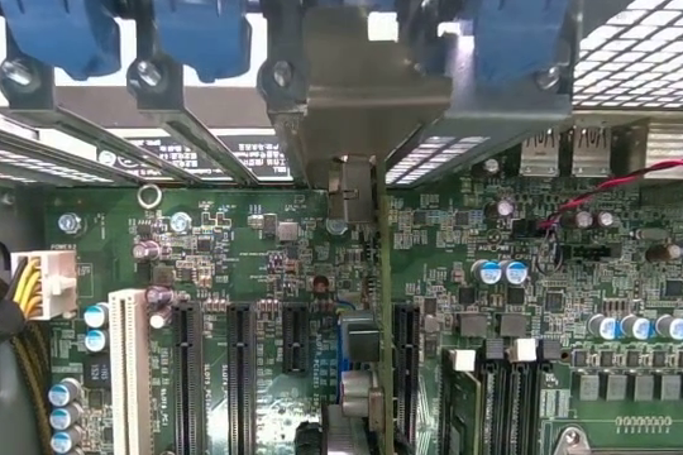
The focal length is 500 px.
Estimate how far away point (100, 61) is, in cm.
7.0
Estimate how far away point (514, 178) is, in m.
0.184
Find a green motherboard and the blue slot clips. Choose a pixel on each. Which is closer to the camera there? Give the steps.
Green motherboard: at (254, 248), depth ≈ 18.7 cm
Blue slot clips: at (199, 22), depth ≈ 6.4 cm
Compare the depths: 6.4 < 18.7
Answer: blue slot clips
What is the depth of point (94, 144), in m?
0.109
